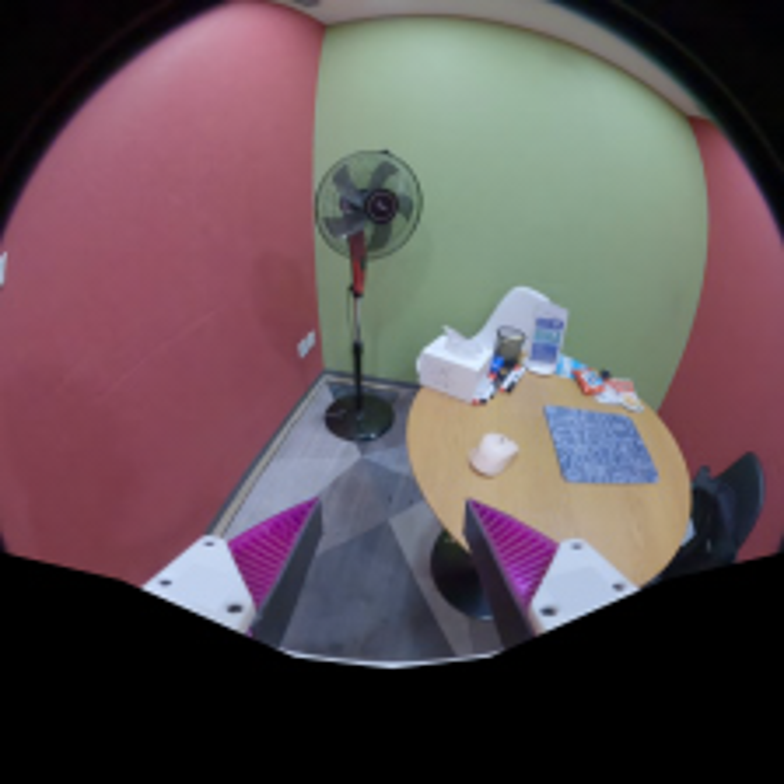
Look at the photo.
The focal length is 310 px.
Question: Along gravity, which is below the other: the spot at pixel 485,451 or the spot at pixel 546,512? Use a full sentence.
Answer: Of the spot at pixel 485,451 and the spot at pixel 546,512, the spot at pixel 546,512 is lower.

